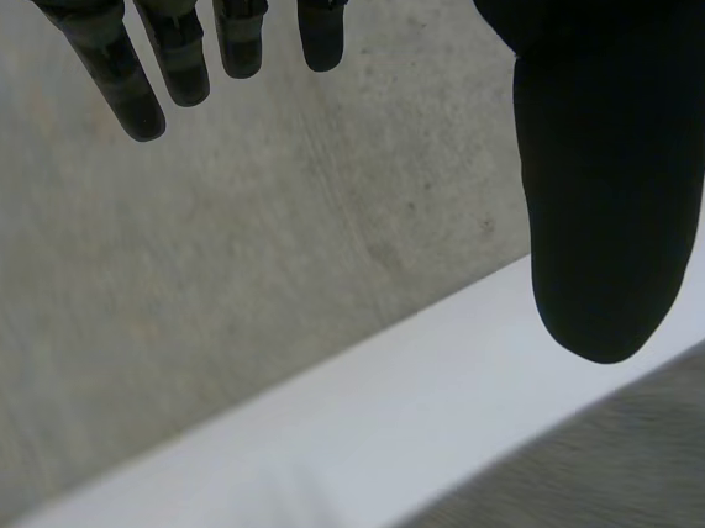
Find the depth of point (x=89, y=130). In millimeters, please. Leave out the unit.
569

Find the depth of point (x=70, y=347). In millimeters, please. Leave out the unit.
579

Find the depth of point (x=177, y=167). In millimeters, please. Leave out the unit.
606

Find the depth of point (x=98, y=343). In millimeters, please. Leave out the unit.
589

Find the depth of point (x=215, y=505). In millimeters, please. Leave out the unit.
476

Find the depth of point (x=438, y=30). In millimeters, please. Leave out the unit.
722

